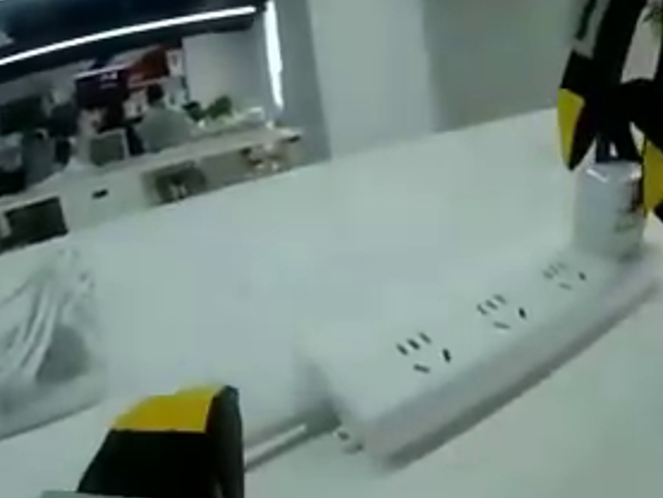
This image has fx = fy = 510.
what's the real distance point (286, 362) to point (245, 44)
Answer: It comes to 502.8 cm.
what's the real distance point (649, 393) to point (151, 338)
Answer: It comes to 33.4 cm.
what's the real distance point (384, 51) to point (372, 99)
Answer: It comes to 33.2 cm.
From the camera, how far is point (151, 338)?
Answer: That's 37.6 cm.
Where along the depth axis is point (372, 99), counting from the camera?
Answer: I'd say 323.0 cm.
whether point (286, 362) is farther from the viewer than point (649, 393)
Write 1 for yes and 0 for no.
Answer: 1
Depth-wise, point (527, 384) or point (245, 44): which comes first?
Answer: Going with point (527, 384).
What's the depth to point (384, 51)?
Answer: Maybe 317.0 cm.
